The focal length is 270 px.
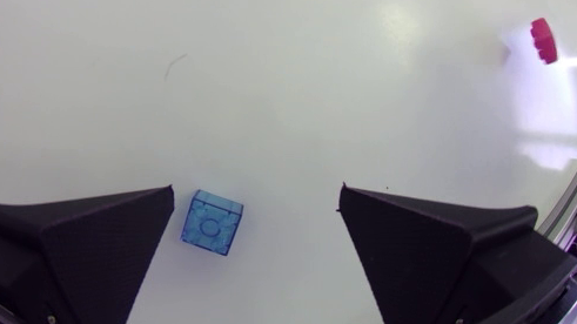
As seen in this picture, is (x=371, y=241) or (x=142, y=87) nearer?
(x=371, y=241)

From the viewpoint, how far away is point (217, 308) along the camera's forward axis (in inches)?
7.29

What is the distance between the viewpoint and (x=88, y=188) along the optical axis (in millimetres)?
158

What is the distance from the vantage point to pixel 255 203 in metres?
0.173

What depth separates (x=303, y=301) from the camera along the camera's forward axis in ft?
0.628

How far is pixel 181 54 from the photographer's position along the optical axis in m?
0.150

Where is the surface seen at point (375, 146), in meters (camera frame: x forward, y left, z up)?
(0.176, -0.059, 0.009)

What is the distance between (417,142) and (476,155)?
7.1 centimetres

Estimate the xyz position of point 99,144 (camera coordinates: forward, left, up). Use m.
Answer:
(0.153, 0.132, 0.008)

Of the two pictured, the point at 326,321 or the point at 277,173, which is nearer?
the point at 277,173

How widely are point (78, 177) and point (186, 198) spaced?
0.090 metres

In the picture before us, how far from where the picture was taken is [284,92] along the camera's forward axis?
0.163 meters

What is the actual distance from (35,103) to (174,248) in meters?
0.164

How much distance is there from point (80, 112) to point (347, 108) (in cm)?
18.9

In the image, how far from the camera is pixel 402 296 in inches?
2.77

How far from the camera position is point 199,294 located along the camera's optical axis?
18.1 centimetres

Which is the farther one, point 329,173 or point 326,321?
point 326,321

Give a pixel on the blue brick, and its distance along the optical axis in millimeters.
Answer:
(213,224), 152 millimeters
